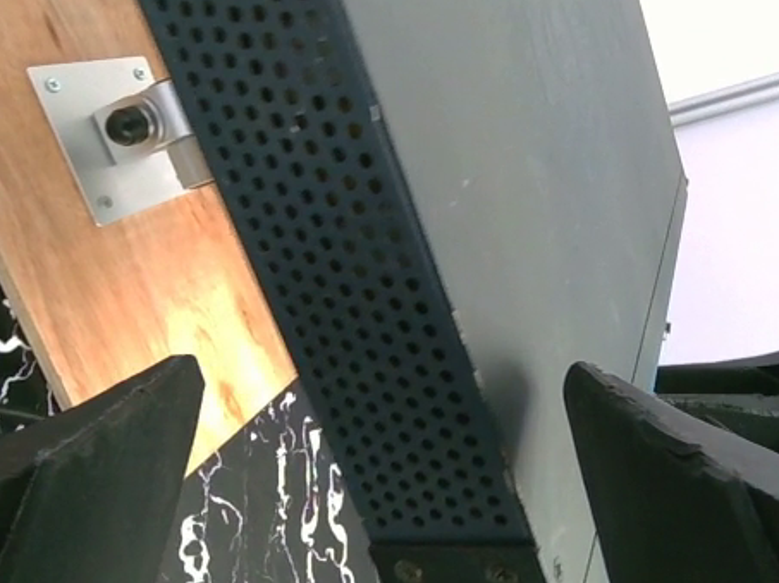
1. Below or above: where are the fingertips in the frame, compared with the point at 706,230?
below
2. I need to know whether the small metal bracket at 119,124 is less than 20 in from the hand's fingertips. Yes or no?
yes
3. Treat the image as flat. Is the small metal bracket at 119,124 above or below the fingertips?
above
